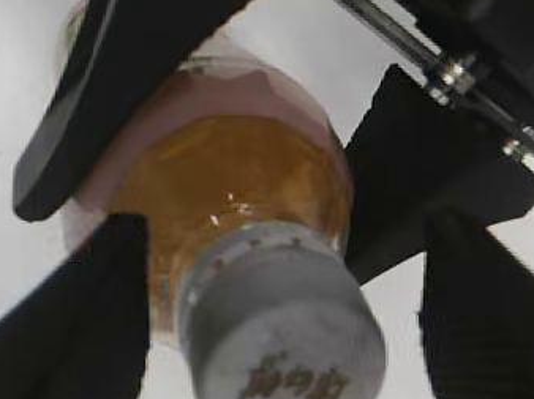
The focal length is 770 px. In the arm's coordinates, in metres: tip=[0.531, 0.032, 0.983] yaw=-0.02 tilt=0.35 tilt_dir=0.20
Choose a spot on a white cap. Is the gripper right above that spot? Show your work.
White cap: pixel (283, 366)
Spot straight below the gripper: (291, 271)
Gap right in the image ≈ -0.005 m
Gap up in the image ≈ -0.009 m
Image right, in the arm's axes = (cos(yaw), sin(yaw)) = (cos(-0.02), sin(-0.02)) = (1.000, -0.020)
Image up, in the arm's axes = (-sin(yaw), cos(yaw)) = (0.020, 1.000)
Move = gap right × image right + gap up × image up = -0.005 × (1.000, -0.020) + (-0.009) × (0.020, 1.000) = (-0.005, -0.009) m
Target = tip + move = (0.531, 0.032) + (-0.005, -0.009) = (0.526, 0.023) m
Distance to move = √((-0.005)² + (-0.009)²) = 0.010 m
Lined up (within 0.02 m)? 0.010 < 0.02, so yes
